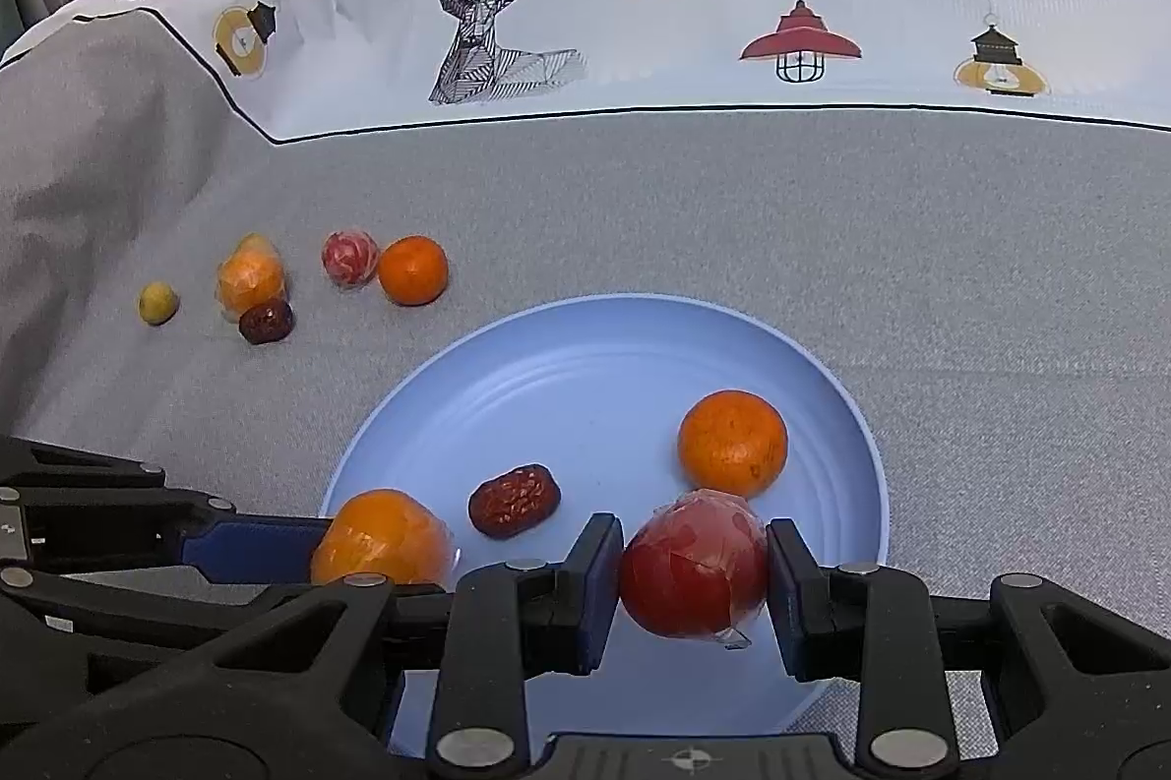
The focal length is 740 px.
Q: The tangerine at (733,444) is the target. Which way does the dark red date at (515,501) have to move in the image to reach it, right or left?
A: right
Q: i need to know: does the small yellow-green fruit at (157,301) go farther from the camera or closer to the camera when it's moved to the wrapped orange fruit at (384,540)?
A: closer
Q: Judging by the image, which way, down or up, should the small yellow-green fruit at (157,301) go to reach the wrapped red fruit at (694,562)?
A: down
